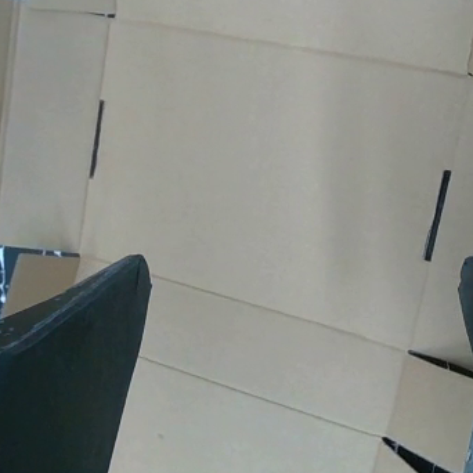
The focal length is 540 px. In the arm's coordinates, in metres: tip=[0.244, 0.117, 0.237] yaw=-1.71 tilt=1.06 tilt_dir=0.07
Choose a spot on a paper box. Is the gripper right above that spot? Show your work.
Paper box: at (298, 129)
Spot straight below the gripper: (427, 274)
Gap right in the picture ≈ -0.078 m
Gap up in the picture ≈ 0.098 m
Picture right, in the arm's axes = (cos(yaw), sin(yaw)) = (cos(-1.71), sin(-1.71)) = (-0.139, -0.990)
Picture up, in the arm's axes = (-sin(yaw), cos(yaw)) = (0.990, -0.139)
Move = gap right * picture right + gap up * picture up = -0.078 * (-0.139, -0.990) + 0.098 * (0.990, -0.139) = (0.108, 0.064) m
New position = tip + move = (0.244, 0.117) + (0.108, 0.064) = (0.352, 0.181) m
Distance to move = sqrt(0.108^2 + 0.064^2) = 0.126 m
Lined up (within 0.02 m)? 0.126 >= 0.02, so no
